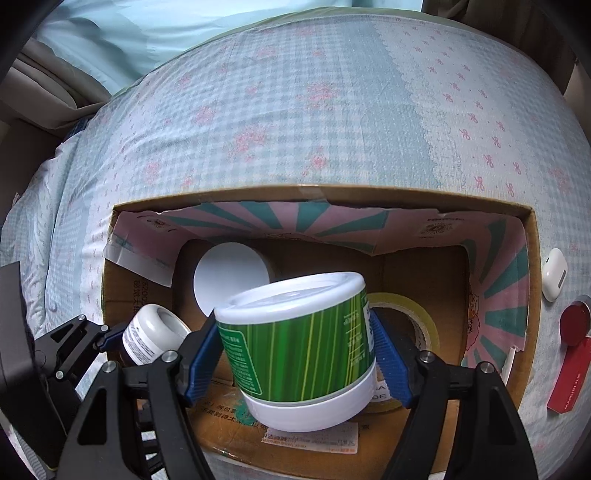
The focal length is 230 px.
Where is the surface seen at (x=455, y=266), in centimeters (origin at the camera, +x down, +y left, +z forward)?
(1.2, -14.2, 16.4)

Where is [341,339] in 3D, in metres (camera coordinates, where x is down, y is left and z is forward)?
(0.032, -0.016, 0.077)

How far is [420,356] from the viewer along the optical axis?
7.3 centimetres

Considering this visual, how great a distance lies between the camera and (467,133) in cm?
17.4

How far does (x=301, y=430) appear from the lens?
7.4 centimetres

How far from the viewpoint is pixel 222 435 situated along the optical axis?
4.55 inches

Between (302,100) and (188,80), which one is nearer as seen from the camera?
(302,100)

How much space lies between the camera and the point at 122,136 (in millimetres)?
338

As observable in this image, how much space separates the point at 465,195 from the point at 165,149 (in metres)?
0.367

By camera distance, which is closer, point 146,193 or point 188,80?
point 146,193

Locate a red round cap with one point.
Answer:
(574, 325)

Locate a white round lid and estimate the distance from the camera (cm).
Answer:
(230,272), 17.2 cm

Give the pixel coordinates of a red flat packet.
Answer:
(569,380)

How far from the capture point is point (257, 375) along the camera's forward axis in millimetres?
76

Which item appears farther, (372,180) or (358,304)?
(372,180)

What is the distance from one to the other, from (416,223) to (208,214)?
0.134 meters

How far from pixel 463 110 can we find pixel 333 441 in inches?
13.97

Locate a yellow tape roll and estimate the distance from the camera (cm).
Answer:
(417, 313), 13.7 cm

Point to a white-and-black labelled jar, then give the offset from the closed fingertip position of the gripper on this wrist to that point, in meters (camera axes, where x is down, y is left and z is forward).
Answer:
[147,336], offset (0.019, 0.100, -0.009)

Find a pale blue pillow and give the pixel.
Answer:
(147, 32)

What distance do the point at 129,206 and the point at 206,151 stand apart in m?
0.141

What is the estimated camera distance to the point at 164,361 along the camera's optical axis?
0.069 meters

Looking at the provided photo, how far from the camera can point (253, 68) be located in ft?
0.863
